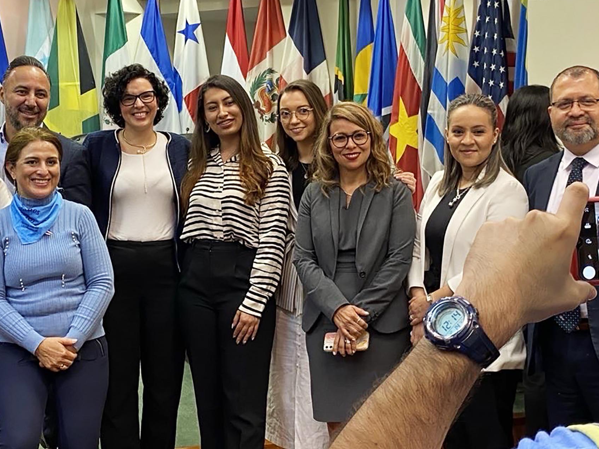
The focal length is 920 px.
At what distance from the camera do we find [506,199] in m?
3.20

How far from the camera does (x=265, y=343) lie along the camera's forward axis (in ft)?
11.1

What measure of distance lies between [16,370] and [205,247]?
2.65 feet

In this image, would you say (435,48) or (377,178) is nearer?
(377,178)

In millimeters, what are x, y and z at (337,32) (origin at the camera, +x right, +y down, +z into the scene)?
(271, -1386, 6695)

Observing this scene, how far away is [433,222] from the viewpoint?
11.2ft

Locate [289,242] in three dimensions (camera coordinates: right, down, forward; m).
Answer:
(-0.04, 0.07, 3.46)

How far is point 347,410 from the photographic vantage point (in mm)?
3206

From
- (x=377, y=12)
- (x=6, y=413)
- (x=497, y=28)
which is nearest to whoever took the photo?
(x=6, y=413)

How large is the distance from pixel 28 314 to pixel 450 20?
3375 mm

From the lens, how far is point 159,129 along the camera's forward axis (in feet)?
22.1

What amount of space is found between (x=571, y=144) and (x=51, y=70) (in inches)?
175

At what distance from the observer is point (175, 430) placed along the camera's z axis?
3558mm

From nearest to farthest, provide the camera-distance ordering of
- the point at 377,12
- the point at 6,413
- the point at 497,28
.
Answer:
the point at 6,413 → the point at 497,28 → the point at 377,12

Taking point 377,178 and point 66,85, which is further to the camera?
point 66,85

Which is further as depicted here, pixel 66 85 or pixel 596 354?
pixel 66 85

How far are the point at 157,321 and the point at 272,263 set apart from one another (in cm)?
50

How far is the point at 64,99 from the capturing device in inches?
255

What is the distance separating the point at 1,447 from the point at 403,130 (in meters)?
3.59

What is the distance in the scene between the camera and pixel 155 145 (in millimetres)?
3504

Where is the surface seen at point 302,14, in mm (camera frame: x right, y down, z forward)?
(18, -1484, 6530)

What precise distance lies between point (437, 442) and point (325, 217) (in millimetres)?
2472

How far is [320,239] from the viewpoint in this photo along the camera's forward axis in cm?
324
